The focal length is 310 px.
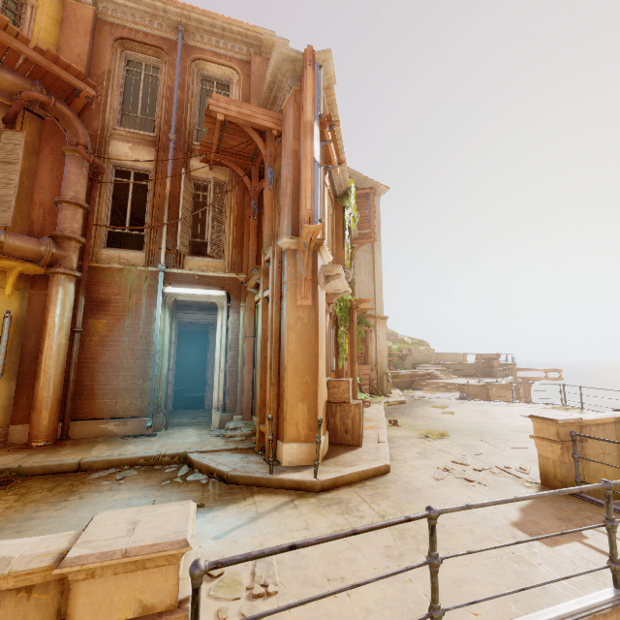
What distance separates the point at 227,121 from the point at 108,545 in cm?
861

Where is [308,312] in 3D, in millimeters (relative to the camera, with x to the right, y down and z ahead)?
(-30, 51, 6484)

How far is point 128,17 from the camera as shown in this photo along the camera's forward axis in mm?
9641

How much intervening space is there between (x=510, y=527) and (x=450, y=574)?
1503 mm

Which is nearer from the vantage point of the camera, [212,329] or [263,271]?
[263,271]

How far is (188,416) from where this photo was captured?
9742 mm

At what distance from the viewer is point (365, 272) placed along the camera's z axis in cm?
1859

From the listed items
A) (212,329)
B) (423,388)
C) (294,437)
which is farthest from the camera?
(423,388)

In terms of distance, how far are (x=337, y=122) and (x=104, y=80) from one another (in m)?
7.16

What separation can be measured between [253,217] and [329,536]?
8.88 metres

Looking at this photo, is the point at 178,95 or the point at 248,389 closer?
the point at 248,389

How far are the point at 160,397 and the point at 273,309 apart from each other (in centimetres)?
465

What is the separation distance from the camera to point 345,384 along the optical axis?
7.58m

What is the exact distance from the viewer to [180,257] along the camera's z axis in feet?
30.6

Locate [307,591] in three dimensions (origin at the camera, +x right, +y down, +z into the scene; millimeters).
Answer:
(-23, 2688, 2961)

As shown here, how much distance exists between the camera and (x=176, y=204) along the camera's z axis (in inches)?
368

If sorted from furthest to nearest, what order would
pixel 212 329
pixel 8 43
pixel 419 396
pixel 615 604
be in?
pixel 419 396
pixel 212 329
pixel 8 43
pixel 615 604

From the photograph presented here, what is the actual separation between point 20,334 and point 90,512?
5579 millimetres

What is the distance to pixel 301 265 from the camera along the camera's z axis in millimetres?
6574

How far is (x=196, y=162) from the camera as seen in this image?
32.4ft

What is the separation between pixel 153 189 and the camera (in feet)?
30.7

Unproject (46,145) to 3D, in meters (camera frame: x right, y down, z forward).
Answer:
(-7.09, -4.41, 8.33)

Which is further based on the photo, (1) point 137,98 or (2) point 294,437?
(1) point 137,98
